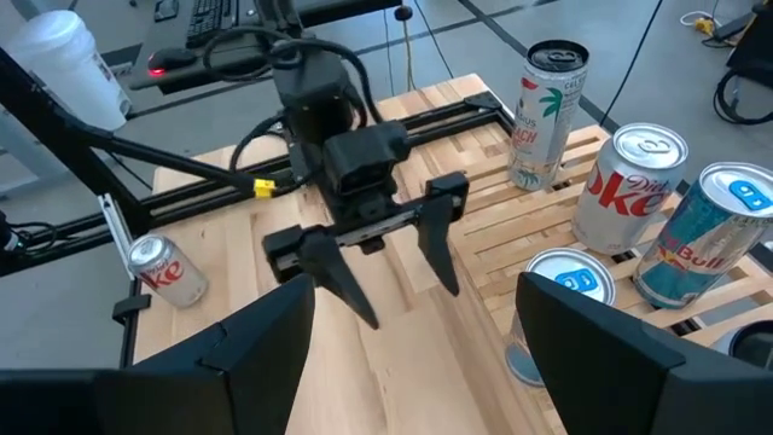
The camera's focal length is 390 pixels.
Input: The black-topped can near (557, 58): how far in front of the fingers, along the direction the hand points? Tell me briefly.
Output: Something like 0.289 metres.
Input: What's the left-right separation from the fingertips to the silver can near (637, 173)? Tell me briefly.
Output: Around 0.192 metres to the right.
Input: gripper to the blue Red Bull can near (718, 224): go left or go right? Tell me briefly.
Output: Right, judging by the image.
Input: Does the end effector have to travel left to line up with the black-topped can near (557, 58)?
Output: No
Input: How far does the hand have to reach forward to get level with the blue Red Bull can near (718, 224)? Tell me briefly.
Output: Around 0.155 metres forward.
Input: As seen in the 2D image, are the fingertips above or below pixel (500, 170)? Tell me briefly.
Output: In the 2D image, the fingertips are below pixel (500, 170).
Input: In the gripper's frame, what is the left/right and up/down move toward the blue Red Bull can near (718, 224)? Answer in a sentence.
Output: It's 0.221 metres to the right and 0.041 metres down.
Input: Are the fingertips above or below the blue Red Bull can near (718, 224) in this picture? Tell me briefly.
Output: The fingertips appear below the blue Red Bull can near (718, 224) in the picture.
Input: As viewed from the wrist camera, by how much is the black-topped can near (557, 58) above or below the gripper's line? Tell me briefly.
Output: Around 0.069 metres up, I think.
